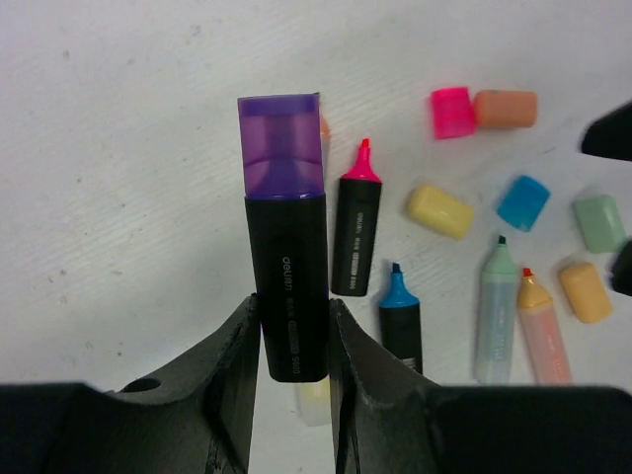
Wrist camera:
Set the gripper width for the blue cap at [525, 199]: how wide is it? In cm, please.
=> 2.6 cm
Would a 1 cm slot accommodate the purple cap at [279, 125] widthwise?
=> no
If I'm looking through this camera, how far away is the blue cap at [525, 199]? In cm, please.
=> 26.0 cm
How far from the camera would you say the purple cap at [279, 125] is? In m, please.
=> 0.117 m
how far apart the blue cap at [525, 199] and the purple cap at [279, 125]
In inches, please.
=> 8.2 in
